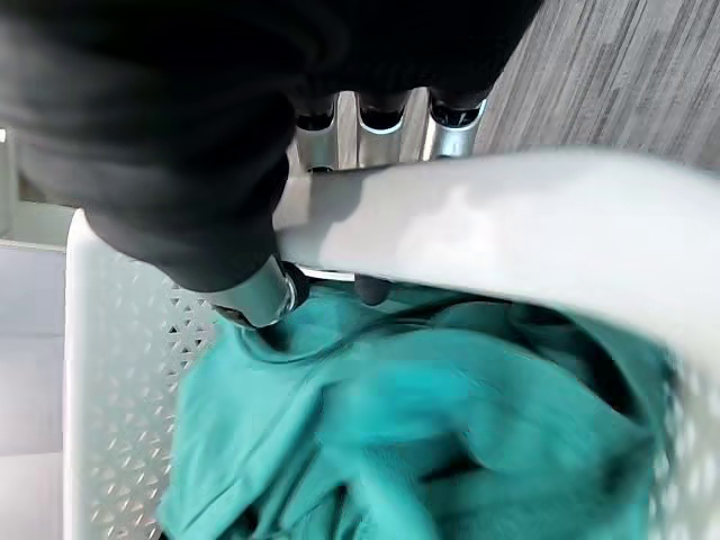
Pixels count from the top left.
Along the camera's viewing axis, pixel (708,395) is 7.8 centimeters out.
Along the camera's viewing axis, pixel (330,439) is 13.4 centimeters out.
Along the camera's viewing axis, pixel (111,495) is 19.4 centimeters out.
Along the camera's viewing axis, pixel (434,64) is 6.6 centimeters out.
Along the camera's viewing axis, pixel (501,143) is 94.0 centimeters out.
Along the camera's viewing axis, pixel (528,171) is 7.1 centimeters out.
